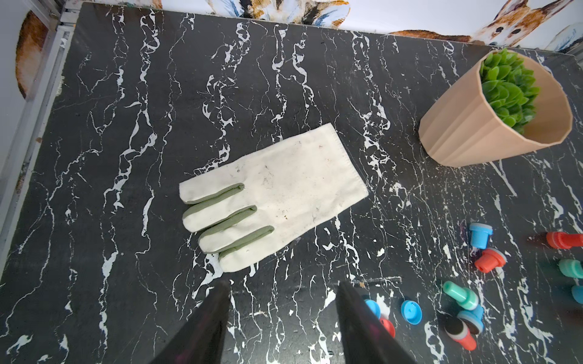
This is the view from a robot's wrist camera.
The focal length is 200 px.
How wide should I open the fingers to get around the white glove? about 13.3 cm
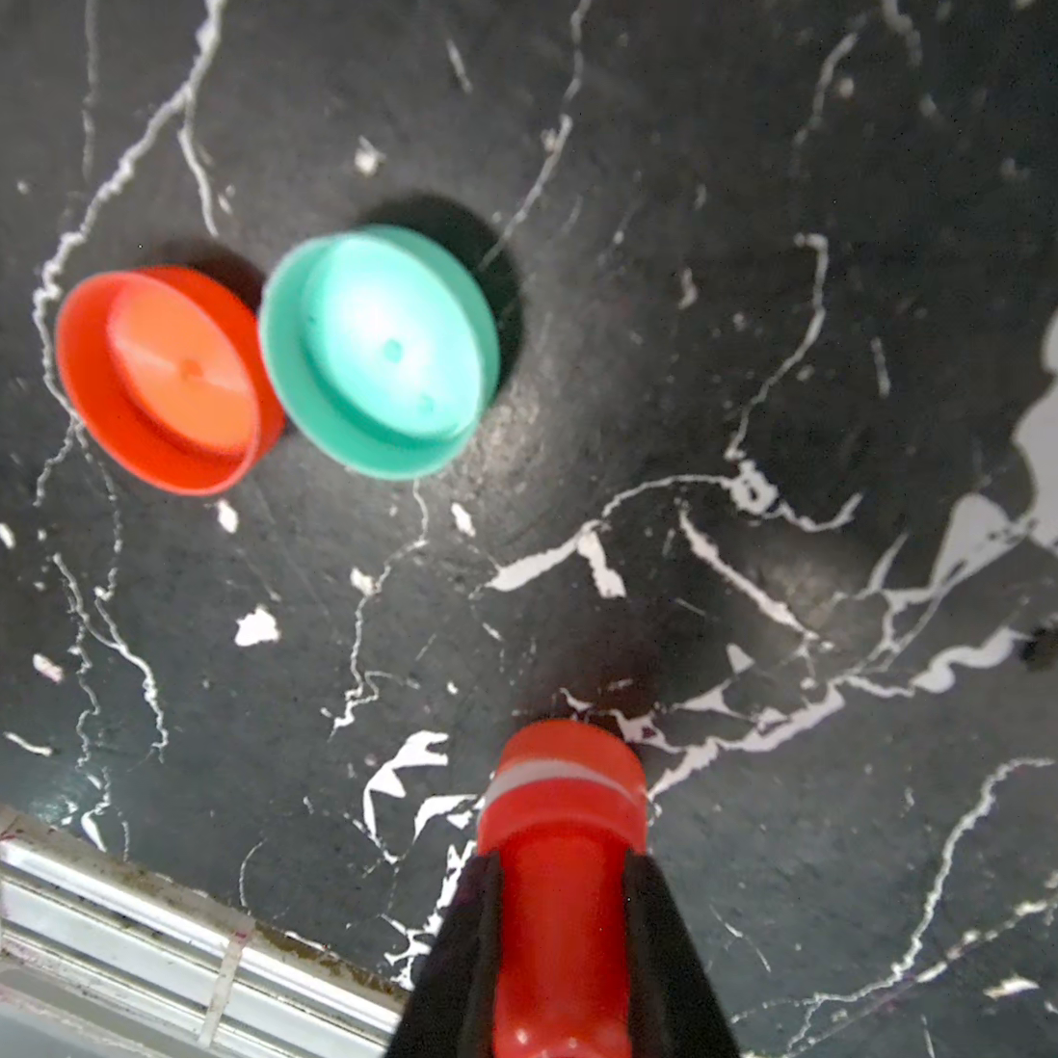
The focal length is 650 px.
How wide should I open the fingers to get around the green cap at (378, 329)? about 2.8 cm
